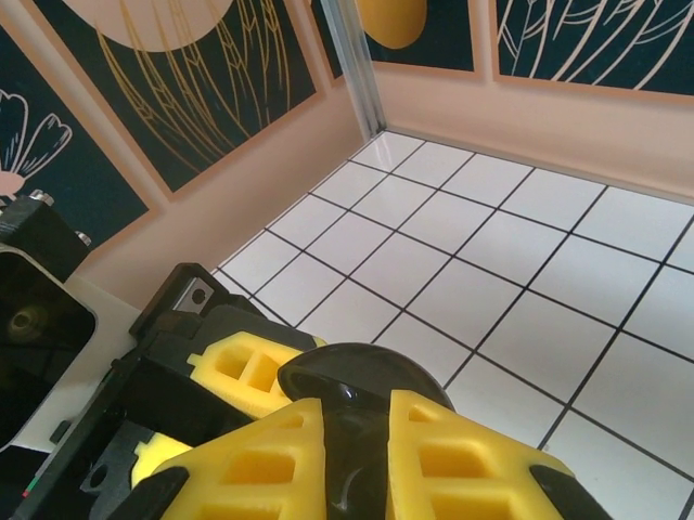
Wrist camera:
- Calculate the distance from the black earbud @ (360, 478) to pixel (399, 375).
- Straight line: 2.5 centimeters.
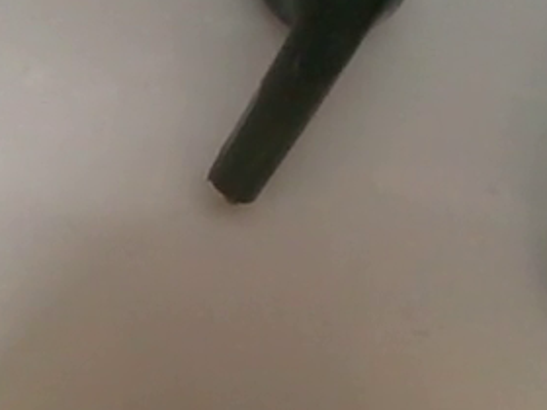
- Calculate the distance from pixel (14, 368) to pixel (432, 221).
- Straight line: 5.0 centimeters.
